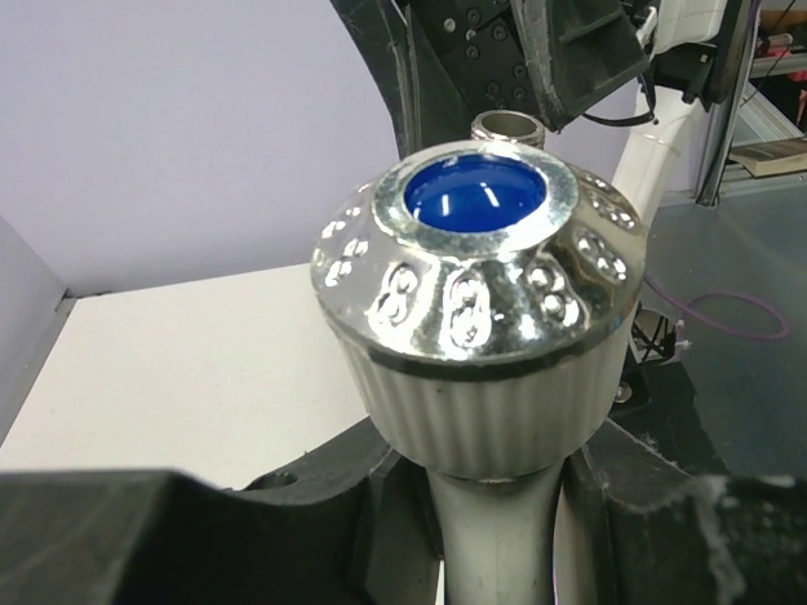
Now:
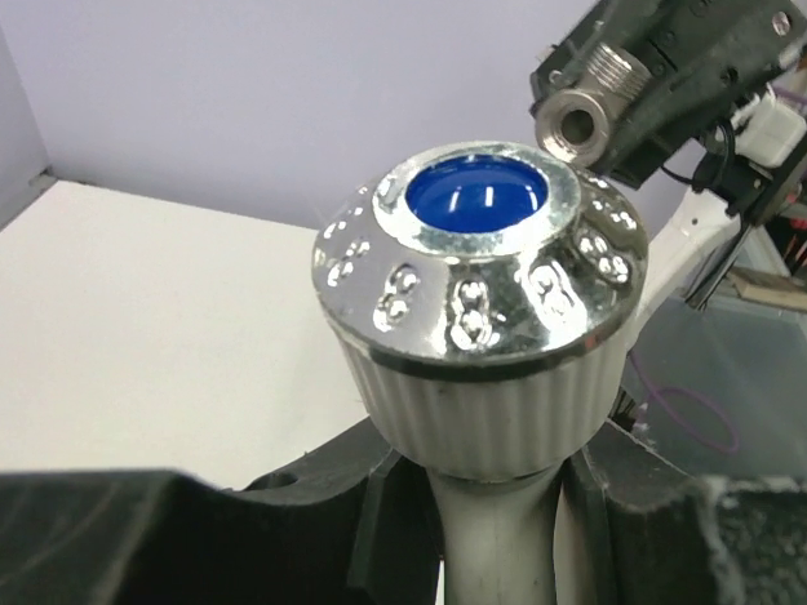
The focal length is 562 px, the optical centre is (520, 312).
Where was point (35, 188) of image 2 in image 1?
[62, 314]
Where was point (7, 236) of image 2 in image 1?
[52, 366]
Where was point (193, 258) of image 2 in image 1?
[214, 329]
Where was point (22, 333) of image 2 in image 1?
[92, 447]
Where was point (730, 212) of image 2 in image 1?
[687, 98]
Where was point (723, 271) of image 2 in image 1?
[724, 157]
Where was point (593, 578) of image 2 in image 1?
on the gripper
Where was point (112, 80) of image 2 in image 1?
[83, 193]
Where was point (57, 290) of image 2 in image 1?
[108, 399]
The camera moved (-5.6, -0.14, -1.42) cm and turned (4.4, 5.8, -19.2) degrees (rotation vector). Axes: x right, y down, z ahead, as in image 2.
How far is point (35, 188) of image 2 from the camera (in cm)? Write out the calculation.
In image 1: (62, 314)
Lens distortion: small
With the camera's turn undone = (62, 314) rotated by (-4.4, -5.8, 19.2) degrees = (-16, 185)
Parallax in x = -16 − 35 = -51 px
Pixels from centre = -16 − 520 = -536 px
Depth = (focal length × move right − pixels from centre × move ahead) / parallax = (562 × (-5.6) − (-536) × (-1.42)) / (-51) = (-3147.2 − 761.12) / (-51) = -3908.32 / (-51) = 76.6 cm
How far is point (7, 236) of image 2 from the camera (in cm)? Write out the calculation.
In image 1: (52, 366)
Lens distortion: small
With the camera's turn undone = (52, 366) rotated by (-4.4, -5.8, 19.2) degrees = (-51, 233)
Parallax in x = -51 − 7 = -58 px
Pixels from centre = -51 − 520 = -571 px
Depth = (focal length × move right − pixels from centre × move ahead) / parallax = (562 × (-5.6) − (-571) × (-1.42)) / (-58) = (-3147.2 − 810.82) / (-58) = -3958.02 / (-58) = 68.2 cm
